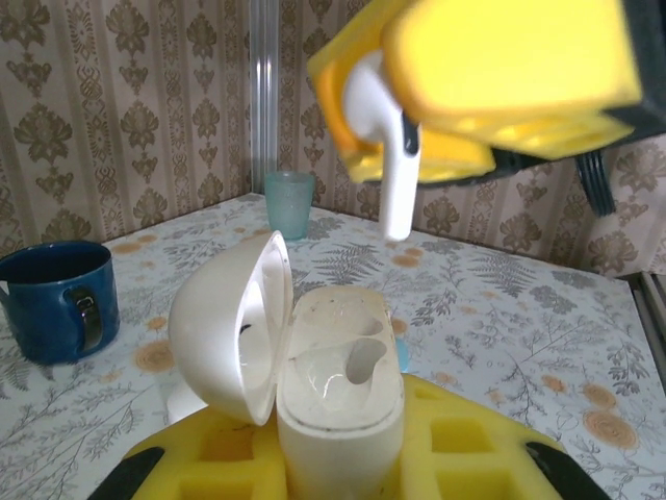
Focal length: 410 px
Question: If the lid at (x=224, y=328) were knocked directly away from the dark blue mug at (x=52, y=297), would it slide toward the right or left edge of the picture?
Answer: right

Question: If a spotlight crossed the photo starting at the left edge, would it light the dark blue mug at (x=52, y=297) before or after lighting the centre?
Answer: before

